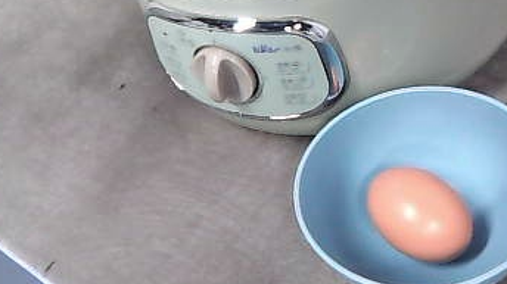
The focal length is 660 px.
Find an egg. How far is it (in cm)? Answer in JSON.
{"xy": [419, 214], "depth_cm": 33.4}
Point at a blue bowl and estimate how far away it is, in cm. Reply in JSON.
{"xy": [454, 133], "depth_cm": 36.0}
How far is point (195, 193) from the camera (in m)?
0.44
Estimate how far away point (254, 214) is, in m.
0.42
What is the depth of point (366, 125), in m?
0.37
